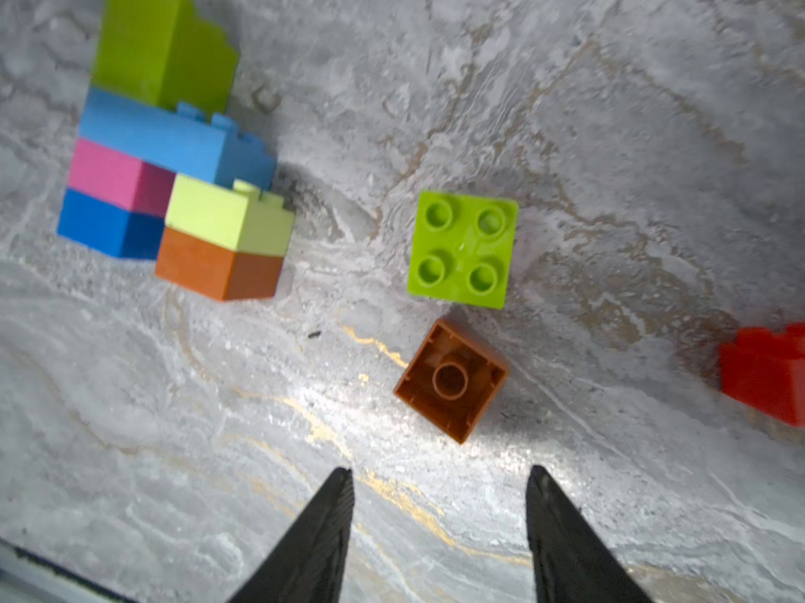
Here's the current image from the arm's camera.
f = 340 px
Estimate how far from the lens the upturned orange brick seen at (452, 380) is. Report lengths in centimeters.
12.9 cm

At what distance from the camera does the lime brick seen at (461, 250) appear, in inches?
4.1 in

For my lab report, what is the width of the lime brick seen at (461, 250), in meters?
0.031 m

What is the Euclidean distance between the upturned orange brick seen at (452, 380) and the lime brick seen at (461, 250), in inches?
2.0 in

